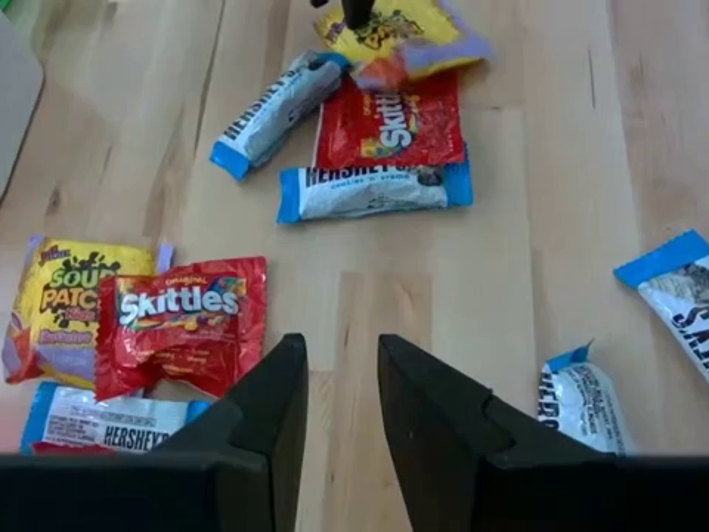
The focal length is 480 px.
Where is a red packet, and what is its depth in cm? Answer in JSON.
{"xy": [381, 127], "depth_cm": 23.7}
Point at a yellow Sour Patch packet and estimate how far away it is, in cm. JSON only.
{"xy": [53, 316], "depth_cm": 23.1}
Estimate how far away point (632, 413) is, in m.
0.190
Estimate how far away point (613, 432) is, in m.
0.175
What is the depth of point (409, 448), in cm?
8.4
